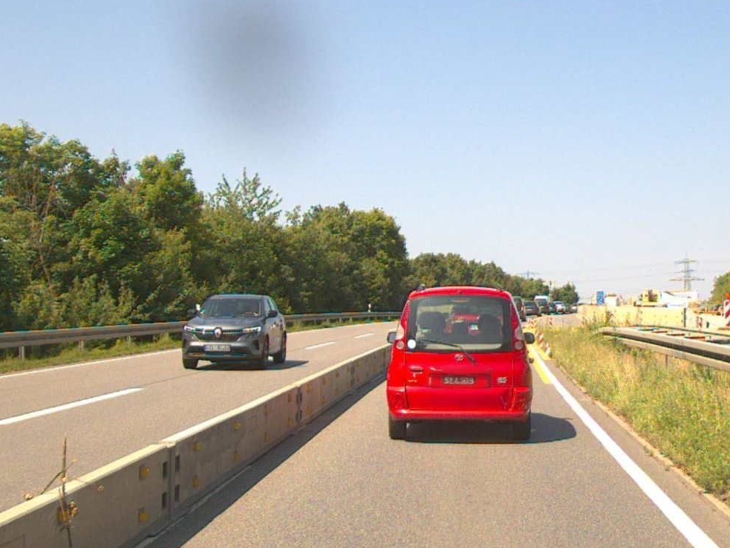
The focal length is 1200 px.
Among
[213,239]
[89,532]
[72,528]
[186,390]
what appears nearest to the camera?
[72,528]

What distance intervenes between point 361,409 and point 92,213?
29775 mm

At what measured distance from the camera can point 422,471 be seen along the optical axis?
1086 cm

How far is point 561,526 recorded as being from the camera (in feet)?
26.7

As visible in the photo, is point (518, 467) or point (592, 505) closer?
point (592, 505)

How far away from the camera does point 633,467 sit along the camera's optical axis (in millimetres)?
11025

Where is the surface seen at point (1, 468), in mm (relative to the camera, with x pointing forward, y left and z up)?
(11139, 3273, -1669)

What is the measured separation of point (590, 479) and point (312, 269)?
70.2m

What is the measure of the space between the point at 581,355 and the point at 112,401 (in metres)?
11.5

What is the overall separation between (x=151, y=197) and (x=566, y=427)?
4358 cm

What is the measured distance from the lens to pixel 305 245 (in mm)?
79260

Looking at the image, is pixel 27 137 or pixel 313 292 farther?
pixel 313 292

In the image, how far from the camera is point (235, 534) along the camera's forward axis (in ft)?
26.4

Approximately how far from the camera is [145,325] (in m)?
37.1

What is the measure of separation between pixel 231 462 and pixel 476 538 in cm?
300

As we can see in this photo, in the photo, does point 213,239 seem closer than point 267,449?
No

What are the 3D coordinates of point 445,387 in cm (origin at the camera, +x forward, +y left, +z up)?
(1276, -87, -115)

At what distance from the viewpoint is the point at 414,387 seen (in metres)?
12.8

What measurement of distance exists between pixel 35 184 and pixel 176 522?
40.8 m

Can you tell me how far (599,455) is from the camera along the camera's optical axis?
11837 millimetres

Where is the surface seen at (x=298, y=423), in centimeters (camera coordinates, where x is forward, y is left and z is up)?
(1356, 74, -160)

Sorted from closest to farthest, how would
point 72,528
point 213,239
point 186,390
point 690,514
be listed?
point 72,528, point 690,514, point 186,390, point 213,239

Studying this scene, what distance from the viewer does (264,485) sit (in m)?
10.1
